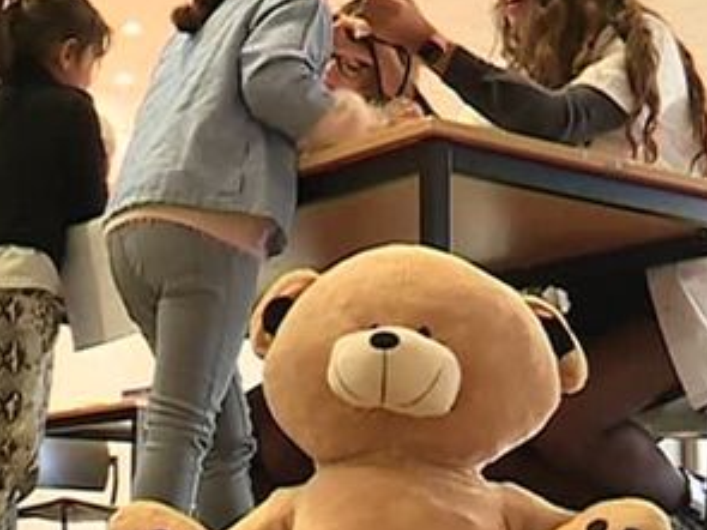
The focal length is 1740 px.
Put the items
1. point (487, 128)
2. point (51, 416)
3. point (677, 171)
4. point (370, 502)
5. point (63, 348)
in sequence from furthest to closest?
1. point (63, 348)
2. point (51, 416)
3. point (677, 171)
4. point (487, 128)
5. point (370, 502)

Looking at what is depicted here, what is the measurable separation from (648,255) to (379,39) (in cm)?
37

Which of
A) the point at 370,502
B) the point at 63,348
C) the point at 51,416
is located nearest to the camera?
the point at 370,502

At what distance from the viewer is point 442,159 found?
1.49 meters

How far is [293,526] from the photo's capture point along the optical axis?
1.35 metres

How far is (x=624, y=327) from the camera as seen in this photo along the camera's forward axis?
6.23 ft

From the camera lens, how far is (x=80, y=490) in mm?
4404

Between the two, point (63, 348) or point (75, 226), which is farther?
point (63, 348)

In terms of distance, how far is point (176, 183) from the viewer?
1598 mm

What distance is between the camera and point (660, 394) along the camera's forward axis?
1872 millimetres

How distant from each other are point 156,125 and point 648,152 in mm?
533

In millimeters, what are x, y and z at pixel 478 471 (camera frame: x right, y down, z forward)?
(100, 166, 1397)

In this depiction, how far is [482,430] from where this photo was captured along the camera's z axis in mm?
1334

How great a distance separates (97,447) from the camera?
176 inches

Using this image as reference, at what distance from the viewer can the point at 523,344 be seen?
1341 mm

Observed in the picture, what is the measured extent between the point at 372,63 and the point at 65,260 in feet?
1.36

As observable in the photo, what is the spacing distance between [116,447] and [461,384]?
12.6 ft

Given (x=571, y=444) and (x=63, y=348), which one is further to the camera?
(x=63, y=348)

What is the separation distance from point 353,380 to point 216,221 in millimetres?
387

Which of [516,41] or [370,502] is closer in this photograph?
[370,502]

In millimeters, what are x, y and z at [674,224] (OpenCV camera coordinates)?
(333, -42, 1784)

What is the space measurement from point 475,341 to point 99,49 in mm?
927

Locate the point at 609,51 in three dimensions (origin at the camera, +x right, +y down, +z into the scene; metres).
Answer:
(0.27, -0.23, 1.85)
